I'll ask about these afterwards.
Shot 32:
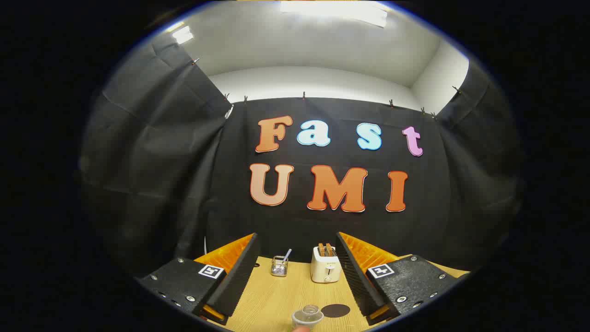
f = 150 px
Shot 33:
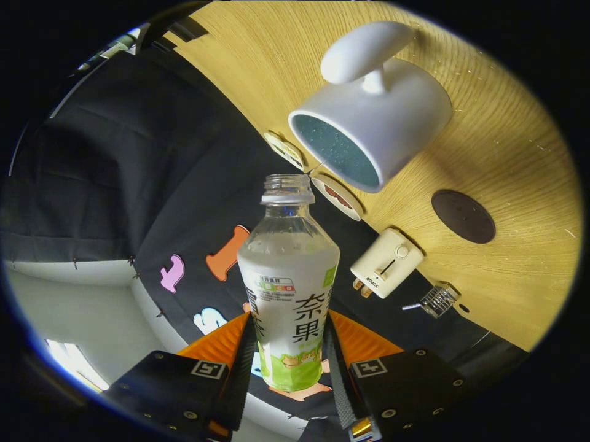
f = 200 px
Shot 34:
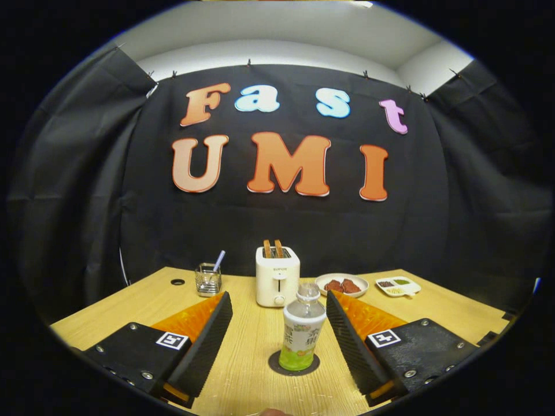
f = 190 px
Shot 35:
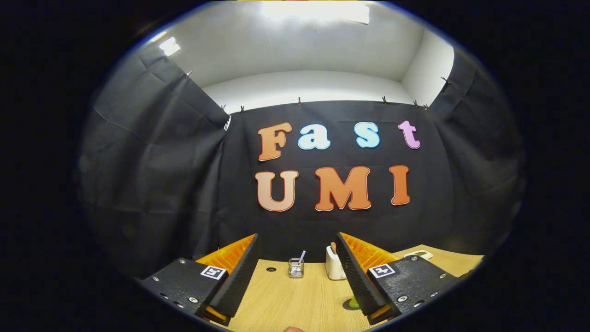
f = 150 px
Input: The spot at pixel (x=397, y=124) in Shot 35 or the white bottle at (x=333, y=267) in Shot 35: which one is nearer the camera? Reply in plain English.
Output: The spot at pixel (x=397, y=124) in Shot 35 and the white bottle at (x=333, y=267) in Shot 35 differ in depth, and the closer of them is the white bottle at (x=333, y=267) in Shot 35.
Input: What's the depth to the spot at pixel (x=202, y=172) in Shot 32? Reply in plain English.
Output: The estimated depth of the spot at pixel (x=202, y=172) in Shot 32 from the camera is 883 mm.
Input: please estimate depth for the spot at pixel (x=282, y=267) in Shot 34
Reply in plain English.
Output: The distance between the camera and the spot at pixel (x=282, y=267) in Shot 34 comes out to 480 mm.
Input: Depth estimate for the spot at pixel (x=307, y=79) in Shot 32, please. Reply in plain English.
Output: Measured from the camera, the spot at pixel (x=307, y=79) in Shot 32 is 1993 mm away.
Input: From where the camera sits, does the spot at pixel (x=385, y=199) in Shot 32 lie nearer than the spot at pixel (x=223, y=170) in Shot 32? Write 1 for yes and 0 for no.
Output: 1
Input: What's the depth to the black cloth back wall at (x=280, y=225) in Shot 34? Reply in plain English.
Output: The camera is separated from the black cloth back wall at (x=280, y=225) in Shot 34 by 821 mm.
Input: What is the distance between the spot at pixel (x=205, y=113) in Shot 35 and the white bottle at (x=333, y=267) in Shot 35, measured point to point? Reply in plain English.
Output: The 3D distance between the spot at pixel (x=205, y=113) in Shot 35 and the white bottle at (x=333, y=267) in Shot 35 comes to 1418 mm.
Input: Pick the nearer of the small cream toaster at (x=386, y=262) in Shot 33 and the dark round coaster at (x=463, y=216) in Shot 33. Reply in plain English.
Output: Comparing how far the small cream toaster at (x=386, y=262) in Shot 33 and the dark round coaster at (x=463, y=216) in Shot 33 are from the camera, the nearer is the dark round coaster.
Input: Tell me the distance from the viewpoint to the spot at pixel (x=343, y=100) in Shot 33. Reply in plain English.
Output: The distance between the camera and the spot at pixel (x=343, y=100) in Shot 33 comes out to 96 mm.
